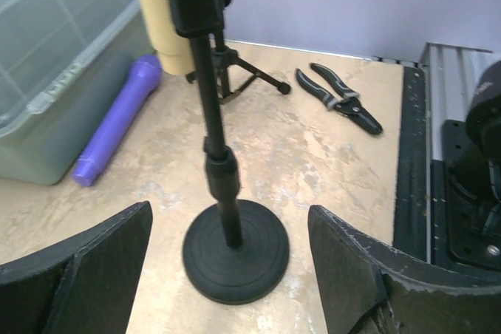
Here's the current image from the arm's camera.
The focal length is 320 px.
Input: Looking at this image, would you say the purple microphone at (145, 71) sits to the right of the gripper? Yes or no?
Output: No
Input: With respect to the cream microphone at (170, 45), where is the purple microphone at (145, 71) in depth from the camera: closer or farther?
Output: farther
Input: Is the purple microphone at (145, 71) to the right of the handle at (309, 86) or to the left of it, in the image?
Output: left
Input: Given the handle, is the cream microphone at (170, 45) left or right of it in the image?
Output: left
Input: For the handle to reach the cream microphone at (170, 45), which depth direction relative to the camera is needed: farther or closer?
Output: closer
